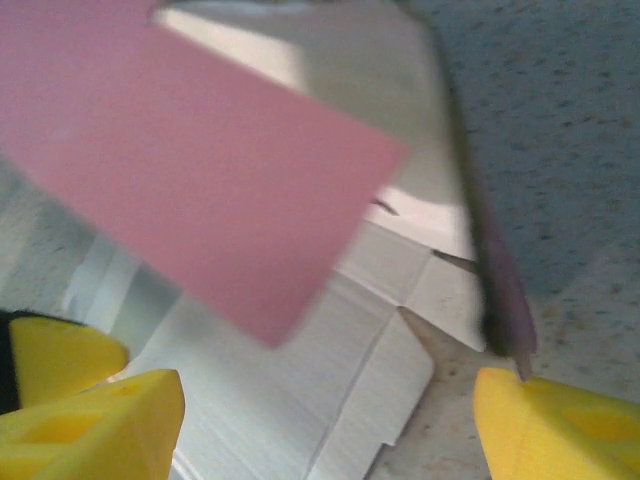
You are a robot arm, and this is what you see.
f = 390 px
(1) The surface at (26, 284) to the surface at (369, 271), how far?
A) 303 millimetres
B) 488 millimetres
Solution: A
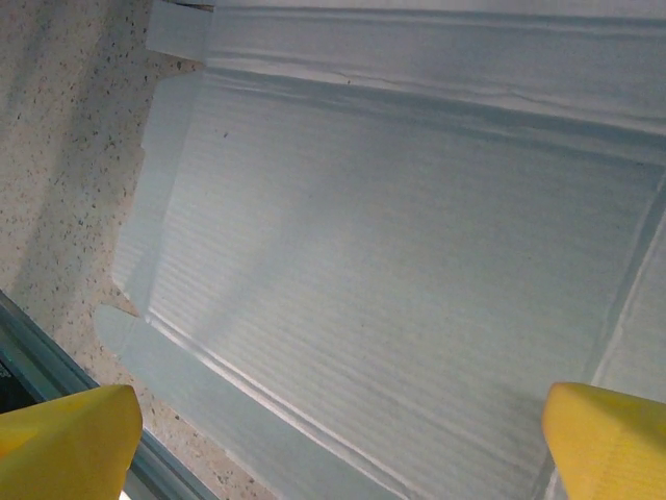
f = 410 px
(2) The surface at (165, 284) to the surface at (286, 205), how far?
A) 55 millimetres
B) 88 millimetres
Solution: B
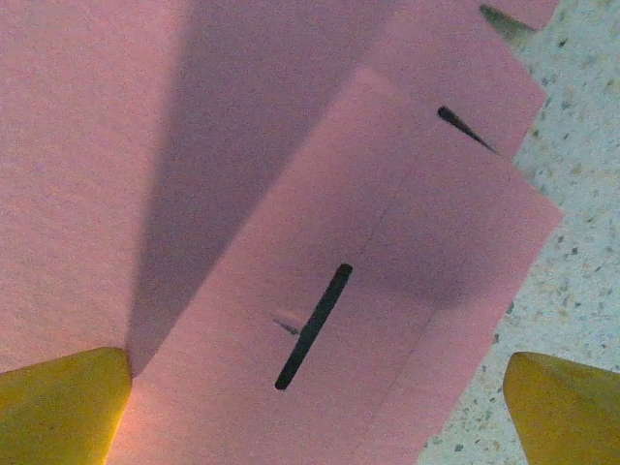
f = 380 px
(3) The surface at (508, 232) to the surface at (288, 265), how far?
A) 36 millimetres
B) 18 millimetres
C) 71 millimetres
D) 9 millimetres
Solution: C
